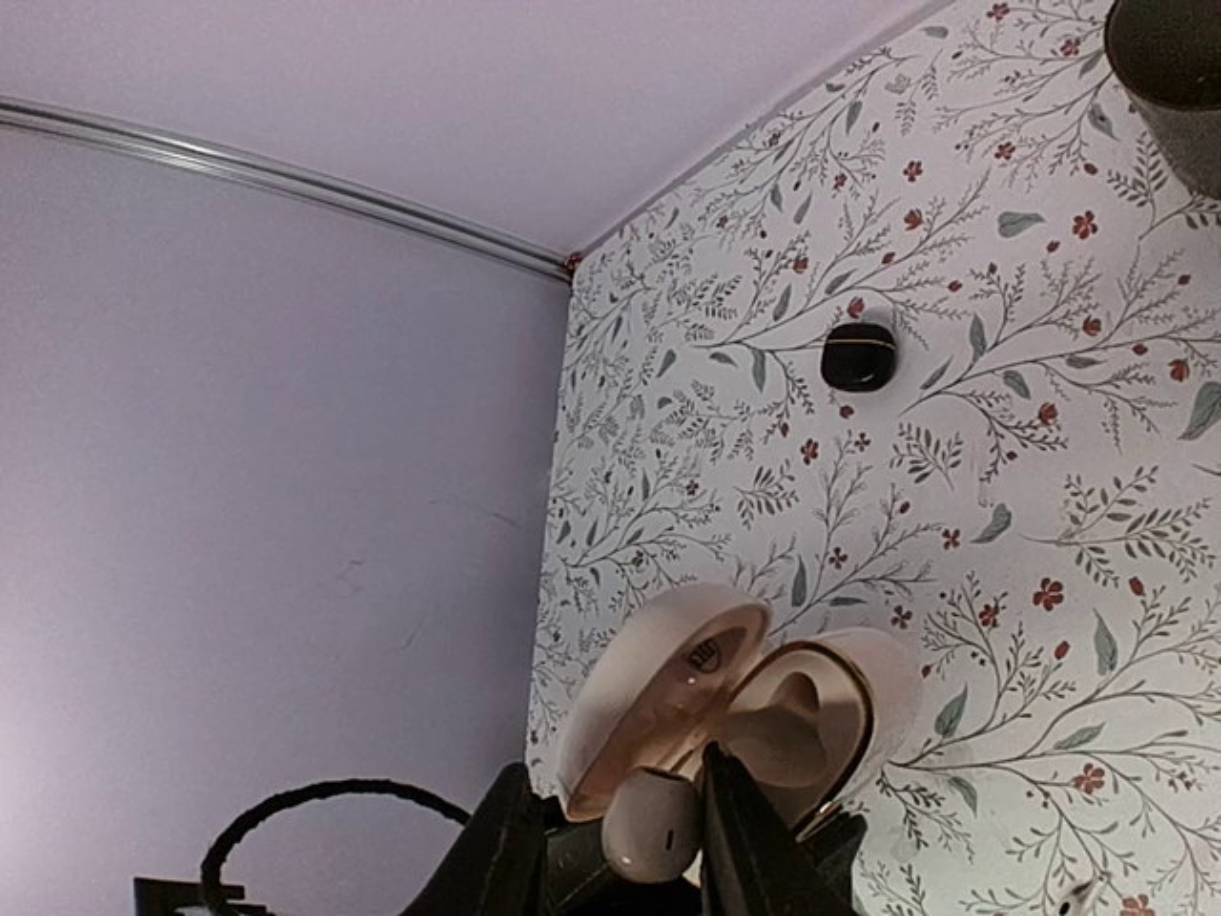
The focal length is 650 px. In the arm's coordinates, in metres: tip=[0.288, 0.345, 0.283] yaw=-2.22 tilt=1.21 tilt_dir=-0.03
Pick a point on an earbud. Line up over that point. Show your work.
Earbud: at (655, 815)
Spot straight below the gripper: (623, 787)
Offset right in the picture ≈ 0.004 m
Offset up in the picture ≈ -0.005 m
Picture right, in the arm's axes = (cos(yaw), sin(yaw)) = (cos(-2.22), sin(-2.22)) = (-0.605, -0.797)
Picture up, in the arm's axes = (-sin(yaw), cos(yaw)) = (0.797, -0.605)
Move = offset right × picture right + offset up × picture up = 0.004 × (-0.605, -0.797) + (-0.005) × (0.797, -0.605) = (-0.006, 0.000) m
Goal = tip + move = (0.288, 0.345) + (-0.006, 0.000) = (0.282, 0.345) m
Length of the move = √((-0.006)² + 0.000²) = 0.006 m
Lined up before moving (within 0.02 m)? 0.006 < 0.02, so yes
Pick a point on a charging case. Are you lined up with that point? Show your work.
Charging case: at (683, 678)
Spot straight below the gripper: (623, 787)
Offset right in the picture ≈ 0.015 m
Offset up in the picture ≈ 0.016 m
Picture right, in the arm's axes = (cos(yaw), sin(yaw)) = (cos(-2.22), sin(-2.22)) = (-0.605, -0.797)
Picture up, in the arm's axes = (-sin(yaw), cos(yaw)) = (0.797, -0.605)
Move = offset right × picture right + offset up × picture up = 0.015 × (-0.605, -0.797) + 0.016 × (0.797, -0.605) = (0.004, -0.022) m
Goal = tip + move = (0.288, 0.345) + (0.004, -0.022) = (0.292, 0.323) m
Length of the move = √(0.004² + (-0.022)²) = 0.022 m
Lined up (within 0.02 m)? 0.022 ≥ 0.02, so no
